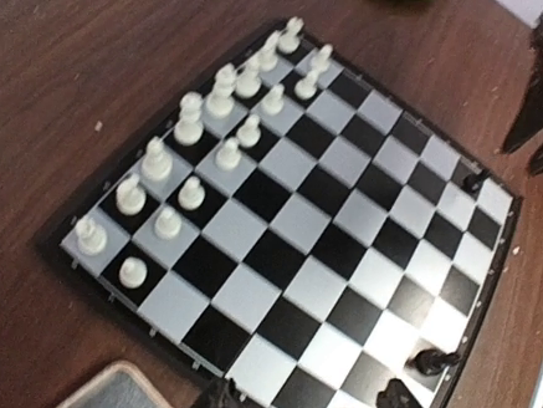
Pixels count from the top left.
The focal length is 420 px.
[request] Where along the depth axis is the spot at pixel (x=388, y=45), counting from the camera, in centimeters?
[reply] 39.7 centimeters
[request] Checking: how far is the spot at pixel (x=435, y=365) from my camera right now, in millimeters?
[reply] 248 millimeters
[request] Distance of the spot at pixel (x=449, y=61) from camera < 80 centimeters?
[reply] Yes
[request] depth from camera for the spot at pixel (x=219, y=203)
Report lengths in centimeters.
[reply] 27.4 centimeters
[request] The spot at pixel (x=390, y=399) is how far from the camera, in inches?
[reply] 3.2 inches
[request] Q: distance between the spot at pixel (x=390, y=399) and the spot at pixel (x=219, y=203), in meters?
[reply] 0.206 meters
